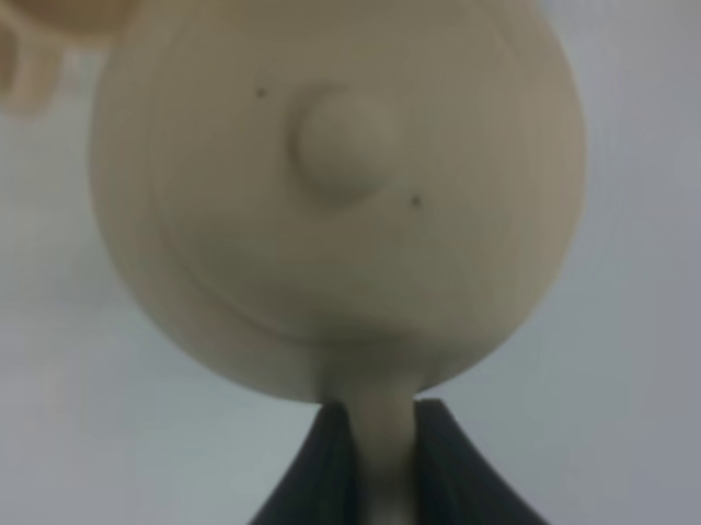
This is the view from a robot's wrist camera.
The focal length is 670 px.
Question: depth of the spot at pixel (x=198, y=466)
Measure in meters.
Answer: Roughly 0.321 meters

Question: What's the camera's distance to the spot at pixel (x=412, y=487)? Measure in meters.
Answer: Roughly 0.107 meters

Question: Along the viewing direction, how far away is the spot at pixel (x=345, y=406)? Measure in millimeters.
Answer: Roughly 115 millimeters

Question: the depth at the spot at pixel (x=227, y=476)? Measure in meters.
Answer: Roughly 0.340 meters

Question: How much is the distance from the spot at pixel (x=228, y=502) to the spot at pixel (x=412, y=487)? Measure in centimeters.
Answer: Roughly 26.8 centimeters

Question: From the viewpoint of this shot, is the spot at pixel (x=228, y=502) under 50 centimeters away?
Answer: Yes

